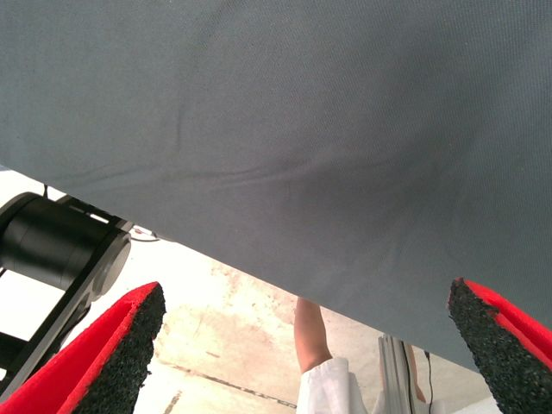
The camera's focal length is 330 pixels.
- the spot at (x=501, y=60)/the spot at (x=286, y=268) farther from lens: The spot at (x=286, y=268)
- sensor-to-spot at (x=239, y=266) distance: 26.4cm
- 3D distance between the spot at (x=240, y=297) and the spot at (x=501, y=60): 171.9cm
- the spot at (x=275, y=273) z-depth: 26.3cm
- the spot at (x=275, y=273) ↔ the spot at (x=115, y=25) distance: 19.0cm
